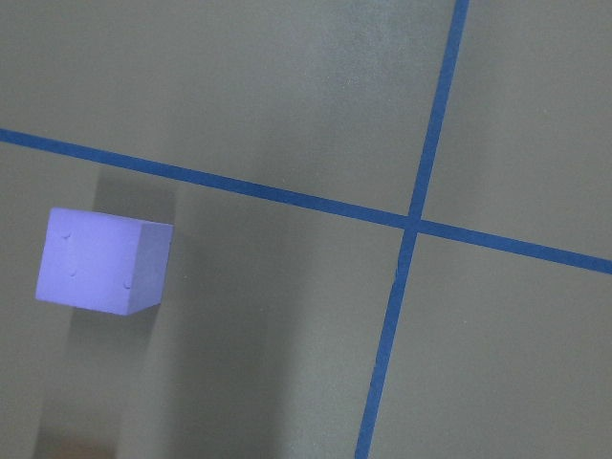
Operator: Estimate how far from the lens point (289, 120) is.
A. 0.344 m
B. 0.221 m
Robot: A
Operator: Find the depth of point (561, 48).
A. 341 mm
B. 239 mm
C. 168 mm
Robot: A
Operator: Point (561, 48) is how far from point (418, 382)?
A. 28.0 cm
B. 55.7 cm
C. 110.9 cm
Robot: A
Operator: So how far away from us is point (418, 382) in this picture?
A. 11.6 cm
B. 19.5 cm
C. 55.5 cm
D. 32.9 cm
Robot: D
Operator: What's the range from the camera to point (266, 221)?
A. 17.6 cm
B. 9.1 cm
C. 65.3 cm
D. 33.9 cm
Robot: D
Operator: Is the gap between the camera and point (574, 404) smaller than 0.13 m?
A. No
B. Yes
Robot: A
